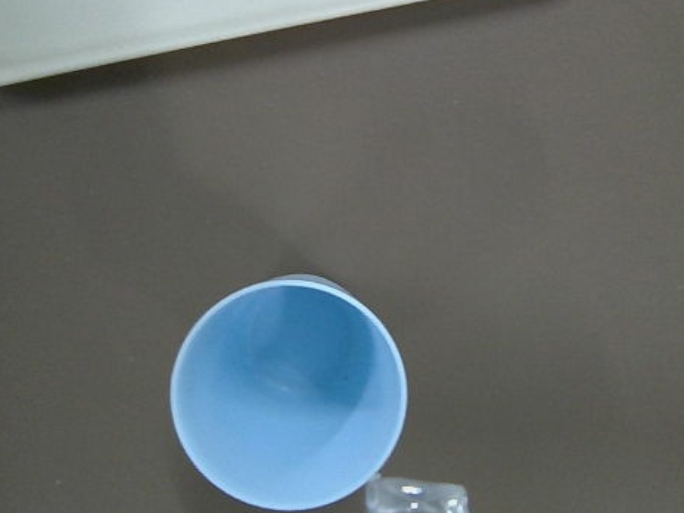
<question>the depth at the point at x=534, y=379 (inches)?</question>
<answer>12.2 in</answer>
<question>the depth at the point at x=367, y=429 (inches)?</question>
<answer>10.0 in</answer>
<question>the depth at the point at x=448, y=21 (inches)?</question>
<answer>11.5 in</answer>
